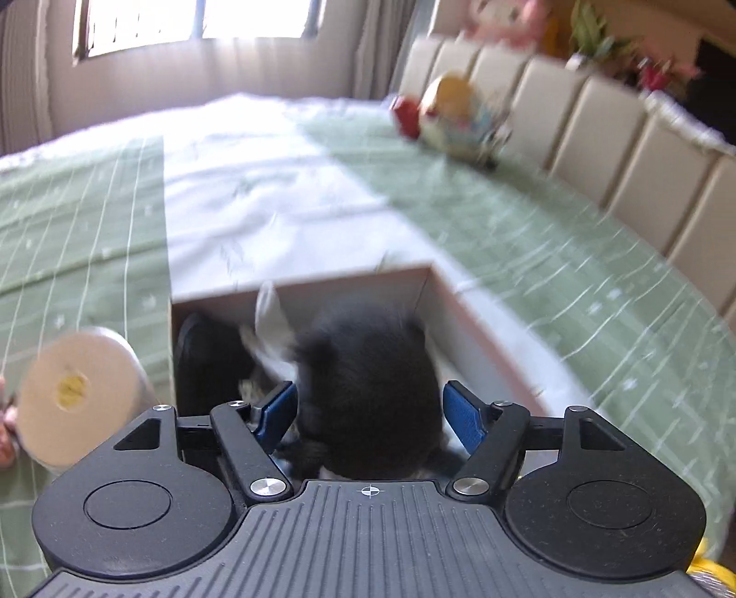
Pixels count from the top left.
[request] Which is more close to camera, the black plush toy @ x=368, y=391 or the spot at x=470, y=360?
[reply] black plush toy @ x=368, y=391
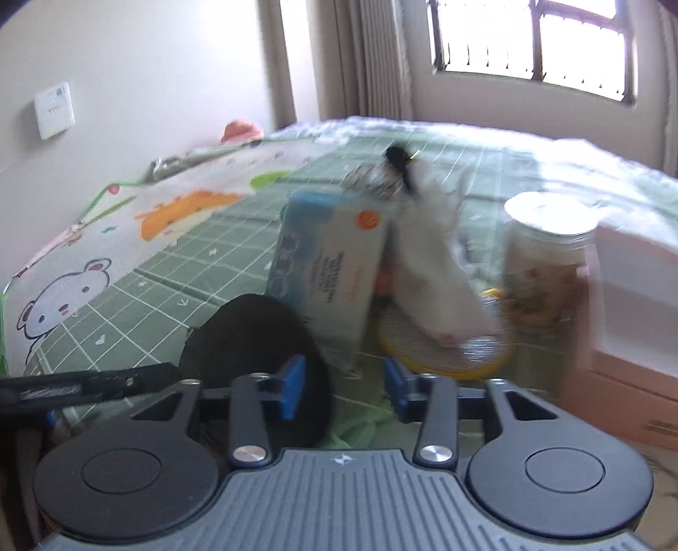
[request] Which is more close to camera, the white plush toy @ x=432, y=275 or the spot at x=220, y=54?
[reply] white plush toy @ x=432, y=275
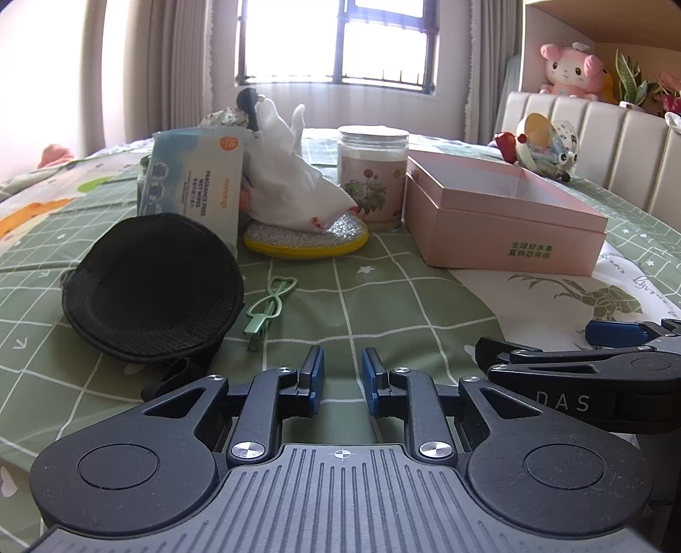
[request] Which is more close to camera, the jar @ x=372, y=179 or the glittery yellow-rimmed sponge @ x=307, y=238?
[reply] glittery yellow-rimmed sponge
